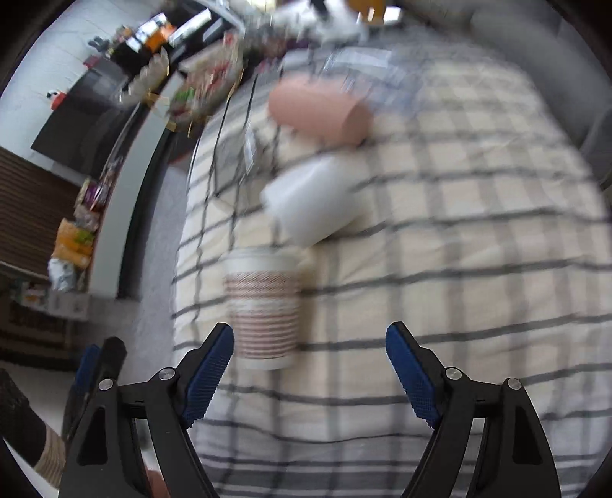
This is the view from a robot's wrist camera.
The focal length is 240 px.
The camera sees the checked tablecloth at <478, 237> at a depth of 16.2 cm.
Along the camera's viewing axis, the surface at <248, 64> is 55.5 cm out.
Checking the pink cup at <321, 111> against the white cup at <314, 199>, the farther from the camera turns out to be the pink cup.
The brown houndstooth paper cup at <264, 307> has a depth from the camera of 16.4 cm.
A string stretched from the white cup at <314, 199> to the brown houndstooth paper cup at <264, 307> would measure 8.5 cm.
From where the picture was taken, the surface at <381, 135> is about 22.2 cm away.
The camera sees the surface at <207, 290> at a depth of 26.9 cm.
The z-distance from the camera to the surface at <364, 278> is 19.7 cm.
